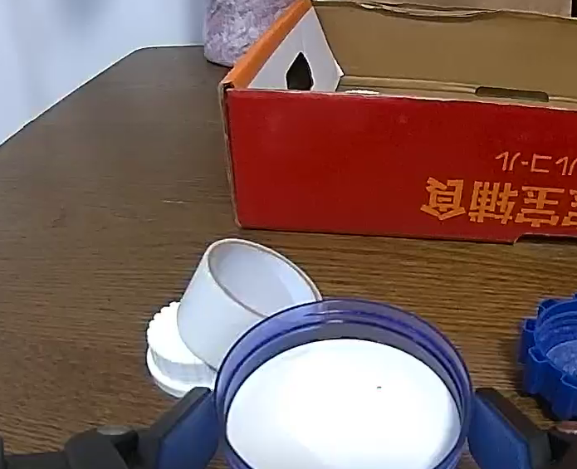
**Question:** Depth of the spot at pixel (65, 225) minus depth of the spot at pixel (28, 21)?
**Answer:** -36.0 cm

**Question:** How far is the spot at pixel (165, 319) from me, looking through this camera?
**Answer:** 21.3 cm

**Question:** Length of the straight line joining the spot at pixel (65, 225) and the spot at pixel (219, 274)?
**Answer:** 14.3 cm

